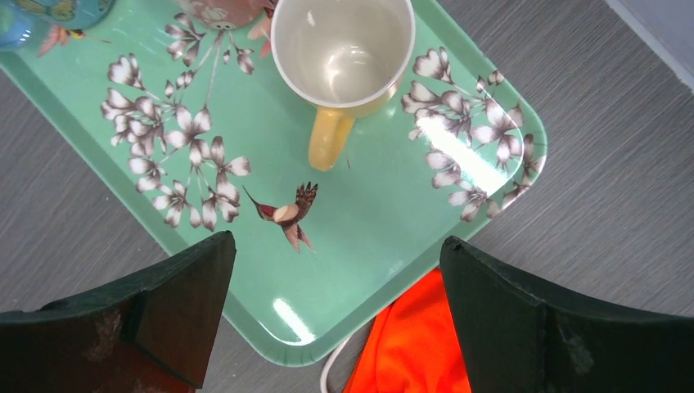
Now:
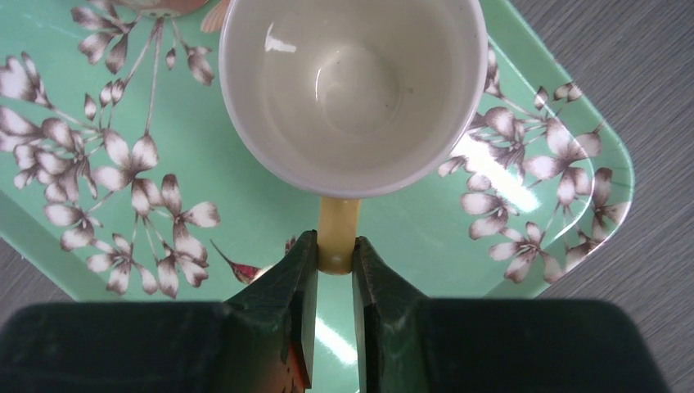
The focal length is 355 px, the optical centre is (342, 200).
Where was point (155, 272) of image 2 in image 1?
[200, 210]
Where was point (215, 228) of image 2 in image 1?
[247, 176]
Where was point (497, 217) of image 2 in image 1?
[453, 171]
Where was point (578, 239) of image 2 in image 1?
[512, 187]
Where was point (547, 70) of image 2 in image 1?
[480, 63]
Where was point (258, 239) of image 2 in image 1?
[277, 185]
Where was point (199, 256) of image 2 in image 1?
[233, 198]
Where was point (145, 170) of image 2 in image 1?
[201, 133]
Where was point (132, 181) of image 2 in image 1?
[192, 141]
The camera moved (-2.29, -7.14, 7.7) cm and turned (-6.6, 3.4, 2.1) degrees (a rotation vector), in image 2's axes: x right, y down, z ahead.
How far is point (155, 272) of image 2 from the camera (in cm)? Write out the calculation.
Same point in image 1: (200, 210)
Lens distortion: small
With the camera's turn undone = (200, 210) rotated by (6.6, -3.4, -2.1) degrees = (174, 175)
Disparity in y = 175 - 272 = -97 px
Pixels from centre = 175 - 200 = -25 px
Depth = (focal length * move down - pixels from centre * move ahead) / disparity = (355 * (-7.14) - (-25) * 7.7) / (-97) = (-2534.7 - (-192.5)) / (-97) = -2342.2 / (-97) = 24.1 cm
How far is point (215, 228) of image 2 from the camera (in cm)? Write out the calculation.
Same point in image 1: (247, 176)
Lens distortion: small
With the camera's turn undone = (247, 176) rotated by (6.6, -3.4, -2.1) degrees = (221, 138)
Disparity in y = 138 - 228 = -90 px
Pixels from centre = 138 - 200 = -62 px
Depth = (focal length * move down - pixels from centre * move ahead) / disparity = (355 * (-7.14) - (-62) * 7.7) / (-90) = (-2534.7 - (-477.4)) / (-90) = -2057.3 / (-90) = 22.9 cm
